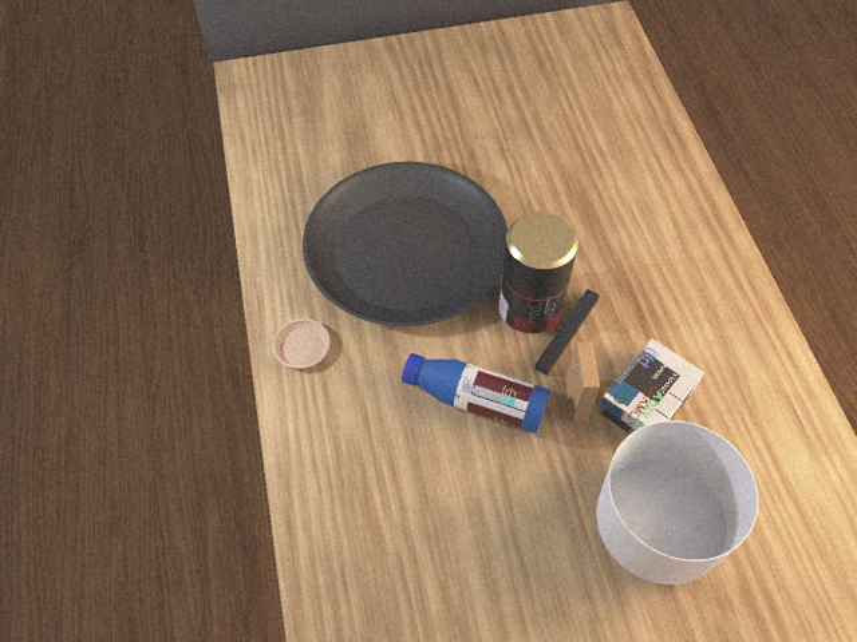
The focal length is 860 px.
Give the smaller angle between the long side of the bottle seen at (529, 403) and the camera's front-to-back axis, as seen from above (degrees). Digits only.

69

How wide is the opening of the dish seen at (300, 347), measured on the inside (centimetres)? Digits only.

5.2

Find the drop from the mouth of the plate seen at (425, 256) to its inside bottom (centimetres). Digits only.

2.0

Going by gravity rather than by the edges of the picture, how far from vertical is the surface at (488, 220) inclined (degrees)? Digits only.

55

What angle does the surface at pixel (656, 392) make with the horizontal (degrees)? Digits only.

0

